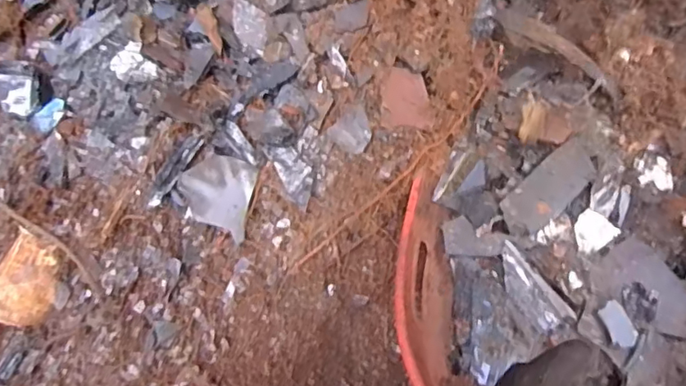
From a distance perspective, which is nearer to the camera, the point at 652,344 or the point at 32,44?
the point at 652,344

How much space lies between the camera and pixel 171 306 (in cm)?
61.9

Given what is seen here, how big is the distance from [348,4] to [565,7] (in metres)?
0.29

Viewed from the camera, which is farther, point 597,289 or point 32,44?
point 32,44

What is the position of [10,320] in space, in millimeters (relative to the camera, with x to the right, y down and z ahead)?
(-350, 133, 605)

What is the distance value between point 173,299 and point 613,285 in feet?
1.56

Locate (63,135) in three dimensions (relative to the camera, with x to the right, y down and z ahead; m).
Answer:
(-0.326, -0.068, 0.652)

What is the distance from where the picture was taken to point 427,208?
65.2 cm

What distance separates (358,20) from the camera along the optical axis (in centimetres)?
61.5

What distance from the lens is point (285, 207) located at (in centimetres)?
61.5

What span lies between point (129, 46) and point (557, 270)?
545mm

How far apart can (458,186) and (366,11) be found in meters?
0.23

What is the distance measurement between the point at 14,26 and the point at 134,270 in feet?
1.10

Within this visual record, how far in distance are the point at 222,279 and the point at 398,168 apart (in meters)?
0.23

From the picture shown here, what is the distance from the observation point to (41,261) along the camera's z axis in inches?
23.91

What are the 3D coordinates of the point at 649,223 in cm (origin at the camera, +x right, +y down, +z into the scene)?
(34.7, 3.3, 64.2)

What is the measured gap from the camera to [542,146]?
629 mm

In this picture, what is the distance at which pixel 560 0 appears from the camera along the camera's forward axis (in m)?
0.71

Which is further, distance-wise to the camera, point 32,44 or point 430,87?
point 32,44

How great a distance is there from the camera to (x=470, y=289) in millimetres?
632

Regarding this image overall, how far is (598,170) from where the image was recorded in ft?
2.09
